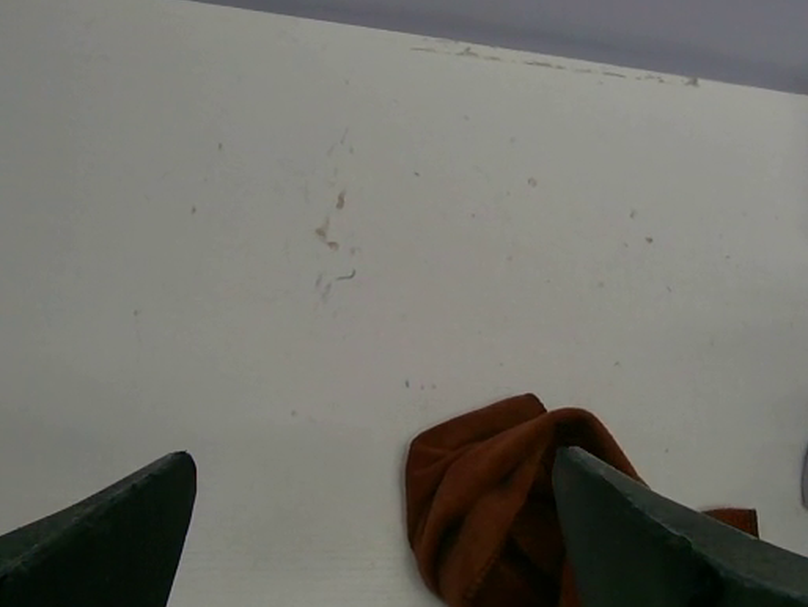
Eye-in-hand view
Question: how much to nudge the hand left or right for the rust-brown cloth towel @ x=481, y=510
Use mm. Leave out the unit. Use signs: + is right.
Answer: +48

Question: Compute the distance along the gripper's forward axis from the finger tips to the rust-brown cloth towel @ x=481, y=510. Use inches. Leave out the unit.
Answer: 3.1

